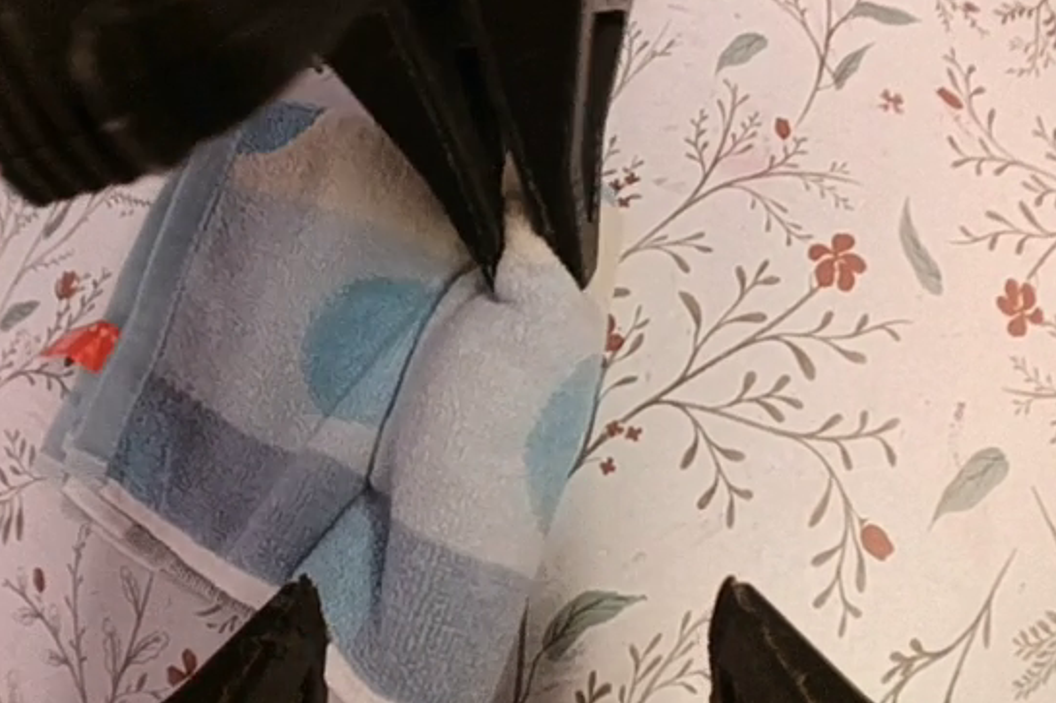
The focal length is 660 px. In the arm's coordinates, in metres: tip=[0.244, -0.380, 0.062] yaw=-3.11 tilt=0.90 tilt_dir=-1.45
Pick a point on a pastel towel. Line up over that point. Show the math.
Pastel towel: at (320, 403)
Going straight down, the gripper lands at: (546, 603)
Gap right in the image ≈ -0.053 m
Gap up in the image ≈ 0.047 m
Image right, in the arm's axes = (cos(yaw), sin(yaw)) = (cos(-3.11), sin(-3.11)) = (-1.000, -0.032)
Image up, in the arm's axes = (-sin(yaw), cos(yaw)) = (0.032, -1.000)
Move = gap right × image right + gap up × image up = -0.053 × (-1.000, -0.032) + 0.047 × (0.032, -1.000) = (0.055, -0.045) m
New position = tip + move = (0.244, -0.380) + (0.055, -0.045) = (0.299, -0.425) m
Distance to move = √(0.055² + (-0.045)²) = 0.071 m
Lined up to begin with (within 0.02 m)? 0.071 ≥ 0.02, so no
